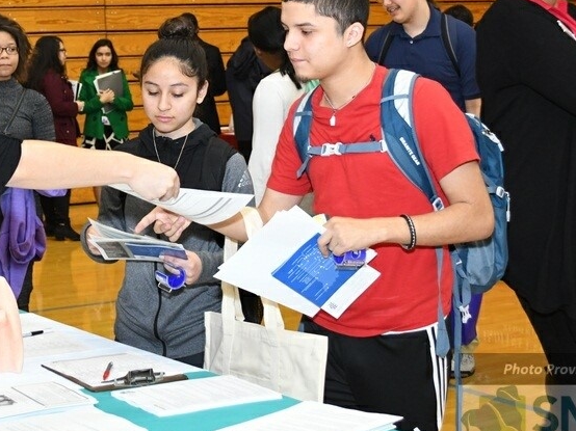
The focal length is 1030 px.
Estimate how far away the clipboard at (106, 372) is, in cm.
237.7
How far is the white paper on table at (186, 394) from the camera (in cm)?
222.7
